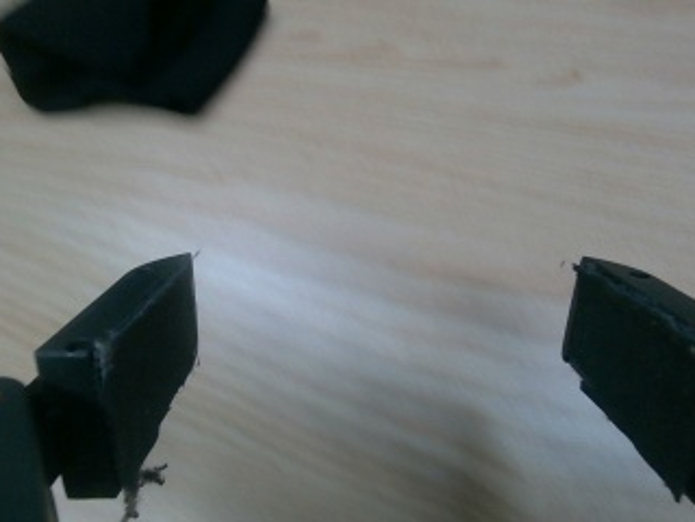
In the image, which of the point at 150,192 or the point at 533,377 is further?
the point at 150,192

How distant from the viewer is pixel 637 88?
0.197 m

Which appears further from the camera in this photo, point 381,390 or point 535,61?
point 535,61

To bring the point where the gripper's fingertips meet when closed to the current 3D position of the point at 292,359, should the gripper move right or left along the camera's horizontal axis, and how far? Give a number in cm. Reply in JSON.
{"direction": "left", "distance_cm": 2.2}

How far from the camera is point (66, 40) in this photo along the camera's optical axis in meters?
0.199

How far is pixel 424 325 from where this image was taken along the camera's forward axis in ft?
0.480

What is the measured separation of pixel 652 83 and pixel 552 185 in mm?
74

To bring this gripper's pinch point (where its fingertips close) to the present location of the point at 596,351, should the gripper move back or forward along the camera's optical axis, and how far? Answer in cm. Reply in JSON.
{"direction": "back", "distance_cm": 2.5}

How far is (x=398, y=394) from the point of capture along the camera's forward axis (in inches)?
5.33

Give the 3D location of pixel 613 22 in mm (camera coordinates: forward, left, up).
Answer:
(222, -124, 111)

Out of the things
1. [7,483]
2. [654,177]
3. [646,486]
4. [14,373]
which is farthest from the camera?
[654,177]

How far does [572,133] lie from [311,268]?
11.5 centimetres

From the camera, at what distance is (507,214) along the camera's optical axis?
16.7 cm

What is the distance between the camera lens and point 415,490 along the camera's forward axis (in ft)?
0.400

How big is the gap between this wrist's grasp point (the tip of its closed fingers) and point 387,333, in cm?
3.7

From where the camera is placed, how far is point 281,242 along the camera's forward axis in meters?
0.166

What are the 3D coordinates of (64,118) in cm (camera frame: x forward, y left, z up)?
(21.3, 13.1, 6.6)

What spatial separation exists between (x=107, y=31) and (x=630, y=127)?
8.76 inches

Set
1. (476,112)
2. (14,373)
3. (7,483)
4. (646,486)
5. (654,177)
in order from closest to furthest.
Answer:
(7,483)
(646,486)
(14,373)
(654,177)
(476,112)

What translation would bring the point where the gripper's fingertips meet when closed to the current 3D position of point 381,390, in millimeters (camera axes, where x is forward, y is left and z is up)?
(24, -4, -31)

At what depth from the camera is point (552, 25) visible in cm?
22.4

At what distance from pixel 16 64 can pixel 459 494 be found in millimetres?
247

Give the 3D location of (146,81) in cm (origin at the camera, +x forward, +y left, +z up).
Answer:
(21.0, 9.1, 8.1)

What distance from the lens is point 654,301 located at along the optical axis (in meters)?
0.076

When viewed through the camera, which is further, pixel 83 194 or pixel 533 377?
pixel 83 194

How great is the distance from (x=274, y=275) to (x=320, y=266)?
0.016m

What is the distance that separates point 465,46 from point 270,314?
0.156 m
